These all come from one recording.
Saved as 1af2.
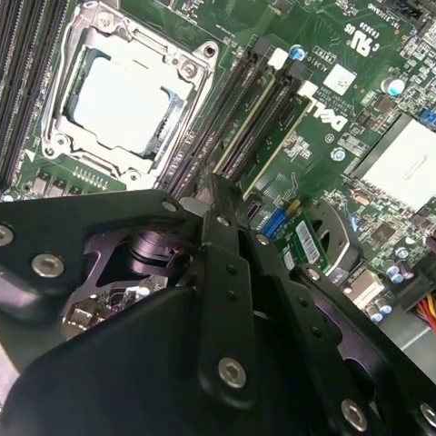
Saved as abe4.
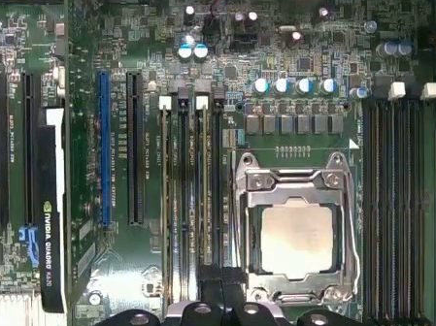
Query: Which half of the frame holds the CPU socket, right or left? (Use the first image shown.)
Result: Left.
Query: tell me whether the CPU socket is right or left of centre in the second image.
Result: Right.
